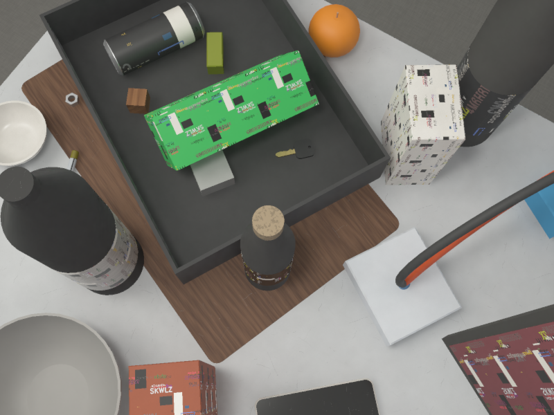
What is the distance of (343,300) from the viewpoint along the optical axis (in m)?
0.775

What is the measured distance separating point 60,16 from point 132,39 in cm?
10.3

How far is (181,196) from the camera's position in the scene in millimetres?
807

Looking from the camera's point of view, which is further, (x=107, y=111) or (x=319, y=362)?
(x=107, y=111)

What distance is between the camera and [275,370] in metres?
0.749

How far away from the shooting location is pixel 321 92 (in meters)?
0.855

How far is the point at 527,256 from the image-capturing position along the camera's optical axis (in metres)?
0.796

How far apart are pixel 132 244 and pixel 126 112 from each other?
21.9cm

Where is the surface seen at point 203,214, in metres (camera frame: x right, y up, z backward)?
(-0.097, -0.009, -0.801)

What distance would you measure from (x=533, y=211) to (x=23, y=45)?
1346 millimetres

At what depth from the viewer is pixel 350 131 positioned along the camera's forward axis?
826 mm

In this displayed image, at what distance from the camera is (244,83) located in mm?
748

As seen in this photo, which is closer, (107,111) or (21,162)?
(21,162)

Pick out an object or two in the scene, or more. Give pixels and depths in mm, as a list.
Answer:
- key (299,149): 826 mm
- bottle (267,249): 608 mm
- box (422,124): 676 mm

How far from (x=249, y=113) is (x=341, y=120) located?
0.484 ft

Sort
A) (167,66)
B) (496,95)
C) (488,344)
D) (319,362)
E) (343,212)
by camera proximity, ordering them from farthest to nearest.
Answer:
(167,66) > (343,212) > (319,362) > (496,95) > (488,344)

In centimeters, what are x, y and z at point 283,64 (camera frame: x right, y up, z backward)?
(0.8, 18.1, -76.1)

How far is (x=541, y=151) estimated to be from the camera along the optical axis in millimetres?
840
